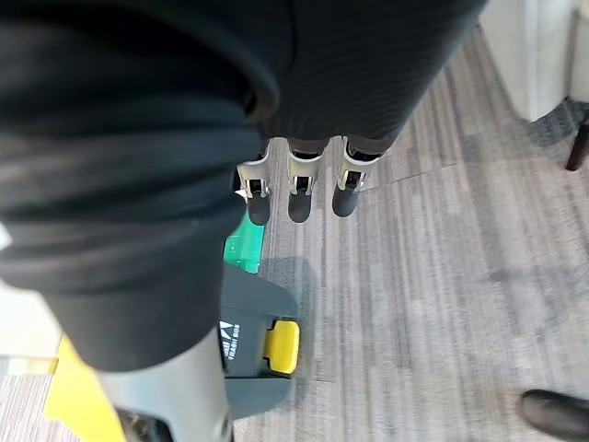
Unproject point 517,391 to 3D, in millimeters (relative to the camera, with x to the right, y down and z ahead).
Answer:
(393, 270, 463)

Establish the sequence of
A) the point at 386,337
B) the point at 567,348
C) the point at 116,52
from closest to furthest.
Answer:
the point at 116,52 < the point at 567,348 < the point at 386,337

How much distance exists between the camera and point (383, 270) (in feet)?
2.197

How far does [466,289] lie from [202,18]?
2.142 feet

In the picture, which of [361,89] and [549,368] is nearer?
[361,89]

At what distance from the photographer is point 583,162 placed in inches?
19.89

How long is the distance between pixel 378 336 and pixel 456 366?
15.2cm

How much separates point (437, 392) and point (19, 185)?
0.665m

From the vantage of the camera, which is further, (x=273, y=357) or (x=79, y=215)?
(x=273, y=357)

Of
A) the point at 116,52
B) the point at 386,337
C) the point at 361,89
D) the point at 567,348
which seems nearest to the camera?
the point at 116,52

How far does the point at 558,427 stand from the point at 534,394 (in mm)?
52

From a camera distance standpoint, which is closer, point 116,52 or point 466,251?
point 116,52

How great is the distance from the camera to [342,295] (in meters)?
0.711

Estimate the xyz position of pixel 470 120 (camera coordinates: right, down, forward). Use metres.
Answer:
(0.440, -0.267, 0.658)

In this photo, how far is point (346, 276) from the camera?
2.367ft

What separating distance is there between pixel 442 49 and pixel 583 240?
64.5cm

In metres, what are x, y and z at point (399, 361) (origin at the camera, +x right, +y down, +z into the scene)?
(0.239, 0.270, 0.582)

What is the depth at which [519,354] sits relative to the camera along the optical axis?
478mm

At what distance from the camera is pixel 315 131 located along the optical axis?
0.077 metres

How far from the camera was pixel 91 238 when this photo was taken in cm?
4.7

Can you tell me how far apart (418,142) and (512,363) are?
0.526m

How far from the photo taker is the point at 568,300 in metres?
0.461

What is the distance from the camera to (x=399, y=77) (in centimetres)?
6.0
